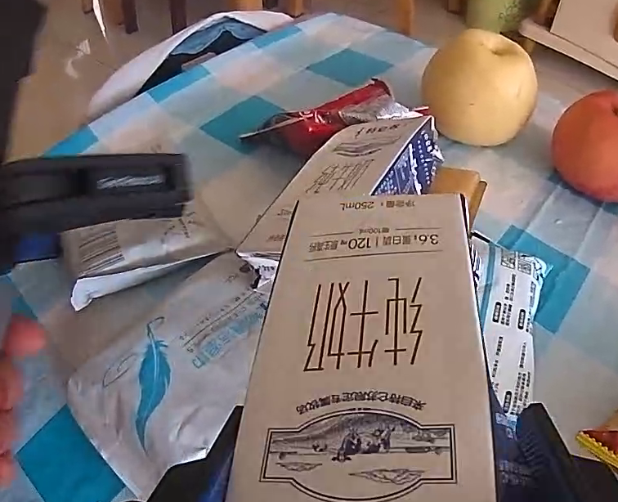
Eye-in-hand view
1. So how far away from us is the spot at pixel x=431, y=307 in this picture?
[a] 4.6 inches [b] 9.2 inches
a
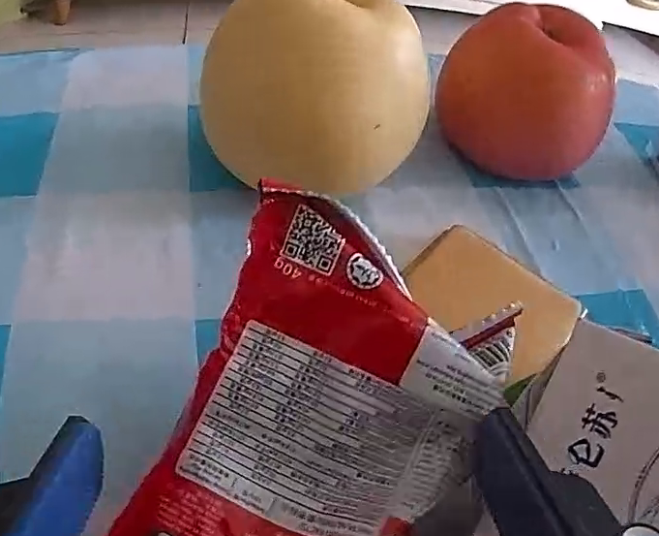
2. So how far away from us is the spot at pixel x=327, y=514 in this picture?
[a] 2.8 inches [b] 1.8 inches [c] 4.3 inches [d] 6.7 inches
c
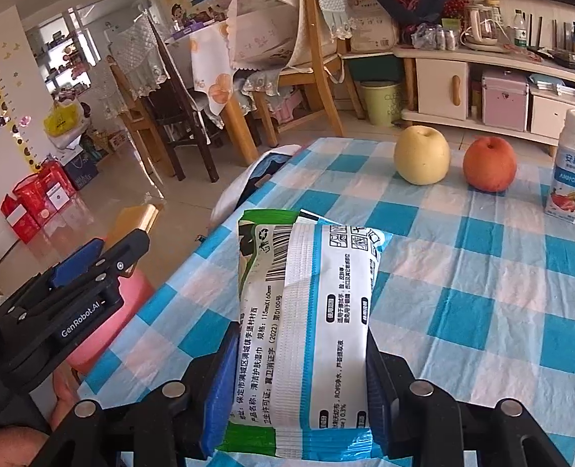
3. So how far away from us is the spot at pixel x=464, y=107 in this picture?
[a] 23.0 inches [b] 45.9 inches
b
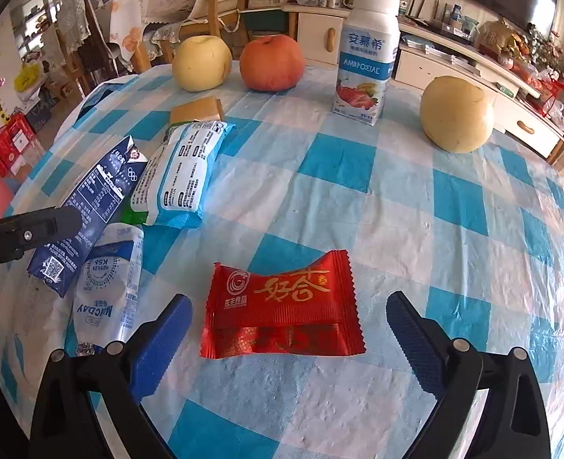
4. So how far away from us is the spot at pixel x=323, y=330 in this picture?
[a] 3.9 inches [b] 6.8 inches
a
